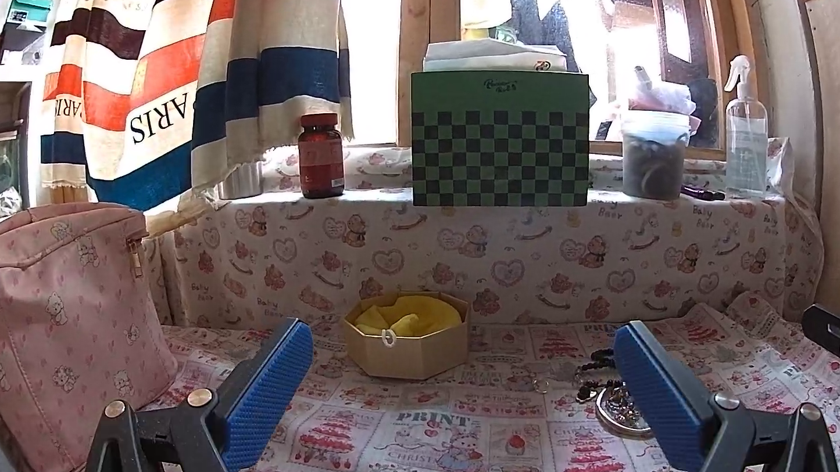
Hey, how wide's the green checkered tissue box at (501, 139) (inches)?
6.7 in
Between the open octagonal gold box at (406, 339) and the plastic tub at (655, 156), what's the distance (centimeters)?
33.4 cm
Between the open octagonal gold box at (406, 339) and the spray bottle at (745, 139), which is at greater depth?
the spray bottle
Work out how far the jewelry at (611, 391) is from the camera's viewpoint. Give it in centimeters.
25.4 cm
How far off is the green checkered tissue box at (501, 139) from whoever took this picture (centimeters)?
33.0 cm
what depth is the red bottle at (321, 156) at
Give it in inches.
15.5 in
